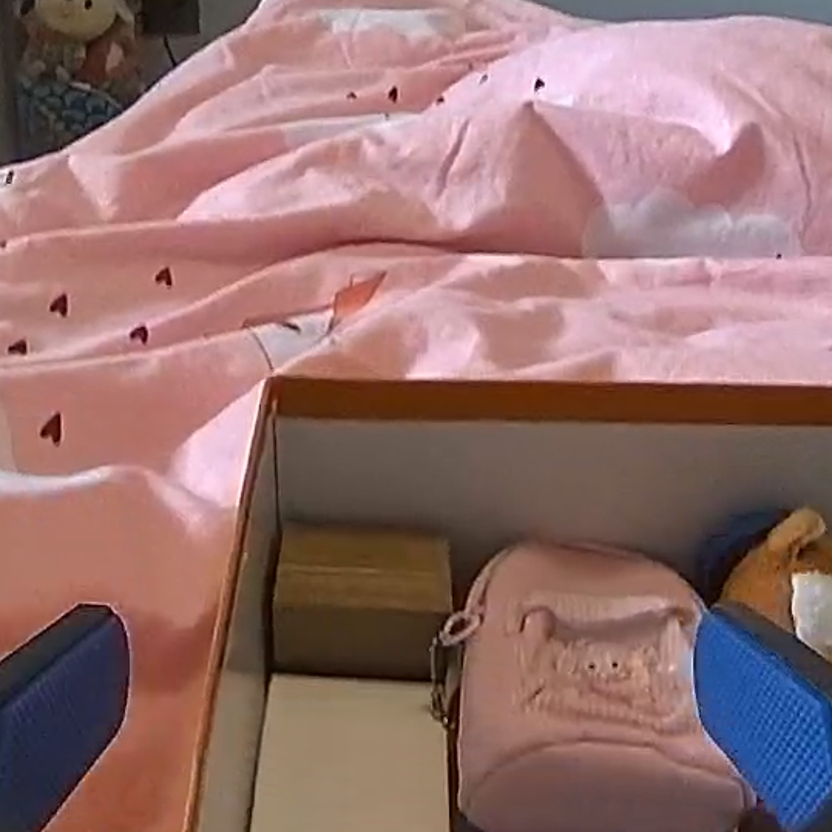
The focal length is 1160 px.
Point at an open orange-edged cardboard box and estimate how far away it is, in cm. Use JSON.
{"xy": [652, 406], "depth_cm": 38.3}
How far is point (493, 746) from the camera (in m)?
0.312
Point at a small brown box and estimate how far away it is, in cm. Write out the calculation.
Location: (363, 595)
Edge pixels: (352, 679), (370, 526)
Apparent size = √((370 - 352)² + (679 - 526)²) = 154 px
True size ≈ 5.3 cm
Depth = focal length · true size / apparent size = 1160 · 5.3 / 154 = 39.9 cm
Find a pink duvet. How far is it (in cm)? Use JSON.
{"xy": [715, 181], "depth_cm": 70.8}
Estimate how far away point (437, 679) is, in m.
0.360
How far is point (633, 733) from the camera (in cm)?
31.5
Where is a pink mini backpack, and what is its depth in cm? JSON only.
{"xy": [593, 707], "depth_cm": 32.3}
